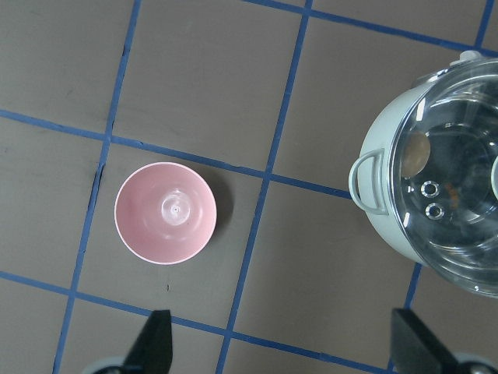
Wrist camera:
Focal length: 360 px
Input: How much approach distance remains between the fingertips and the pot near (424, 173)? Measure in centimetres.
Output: Estimated 31.0 cm.
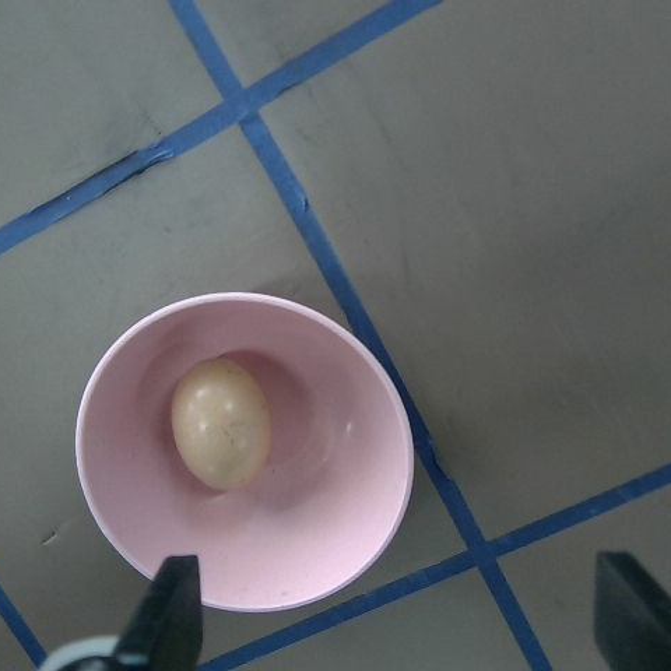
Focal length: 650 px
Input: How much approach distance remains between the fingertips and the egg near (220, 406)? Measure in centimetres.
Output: Estimated 12.0 cm.
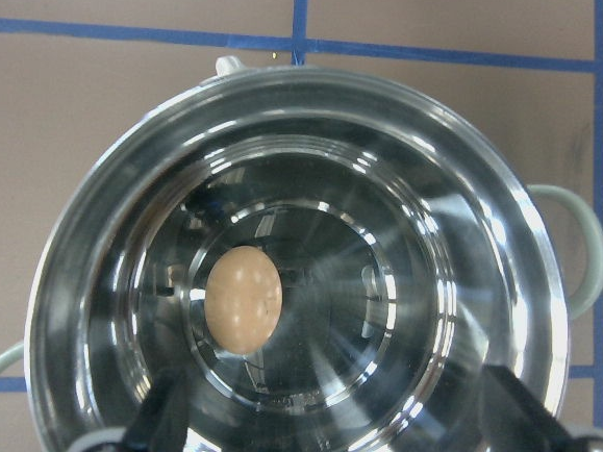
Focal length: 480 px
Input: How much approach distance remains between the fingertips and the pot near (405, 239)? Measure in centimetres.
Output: Estimated 13.4 cm.
